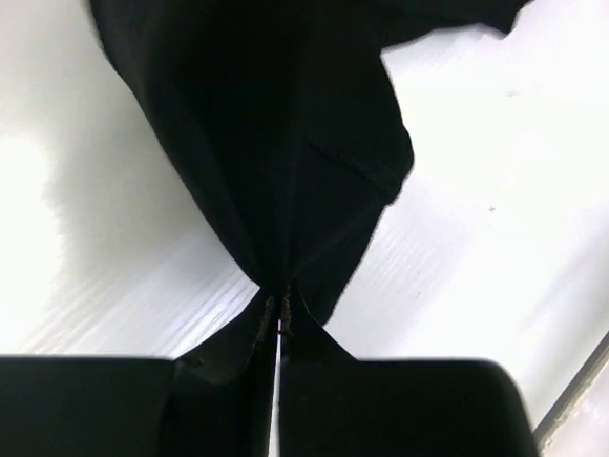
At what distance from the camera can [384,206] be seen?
0.233 meters

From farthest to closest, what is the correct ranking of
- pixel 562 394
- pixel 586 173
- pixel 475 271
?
pixel 562 394, pixel 586 173, pixel 475 271

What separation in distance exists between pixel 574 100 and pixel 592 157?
0.049 metres

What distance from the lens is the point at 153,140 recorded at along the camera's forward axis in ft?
0.581

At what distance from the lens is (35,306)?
0.550 ft

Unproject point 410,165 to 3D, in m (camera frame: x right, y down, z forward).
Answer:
(0.061, -0.036, 0.239)

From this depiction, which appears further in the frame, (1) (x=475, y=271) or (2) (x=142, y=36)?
(1) (x=475, y=271)

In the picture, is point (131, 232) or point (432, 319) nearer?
point (131, 232)

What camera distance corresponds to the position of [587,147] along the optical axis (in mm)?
307

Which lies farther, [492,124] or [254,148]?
[492,124]

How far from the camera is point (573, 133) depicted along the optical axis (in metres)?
0.297

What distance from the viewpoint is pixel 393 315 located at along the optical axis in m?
0.253

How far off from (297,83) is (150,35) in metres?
0.063

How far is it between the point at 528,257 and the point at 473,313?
0.061 m

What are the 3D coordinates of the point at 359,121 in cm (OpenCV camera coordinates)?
(2.8, -5.4, 21.1)

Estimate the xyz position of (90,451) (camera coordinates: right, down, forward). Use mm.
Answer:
(-15, 16, 29)

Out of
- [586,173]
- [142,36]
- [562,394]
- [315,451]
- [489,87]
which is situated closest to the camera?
[315,451]

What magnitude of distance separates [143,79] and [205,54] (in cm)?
2.6

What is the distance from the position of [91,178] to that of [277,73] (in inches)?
3.53

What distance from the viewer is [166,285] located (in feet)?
0.622

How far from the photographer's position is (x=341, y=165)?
204mm

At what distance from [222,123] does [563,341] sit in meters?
0.331

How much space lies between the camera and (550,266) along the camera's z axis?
0.313m
